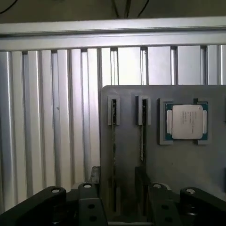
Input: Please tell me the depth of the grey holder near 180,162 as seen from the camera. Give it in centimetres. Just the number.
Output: 24.4
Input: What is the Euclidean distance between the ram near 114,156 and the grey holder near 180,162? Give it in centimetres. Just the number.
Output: 8.6
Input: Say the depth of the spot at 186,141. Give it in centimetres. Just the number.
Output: 24.4
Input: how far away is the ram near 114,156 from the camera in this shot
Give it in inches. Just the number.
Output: 9.4
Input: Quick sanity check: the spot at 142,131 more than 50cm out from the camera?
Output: no
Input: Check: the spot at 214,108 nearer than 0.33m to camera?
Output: yes
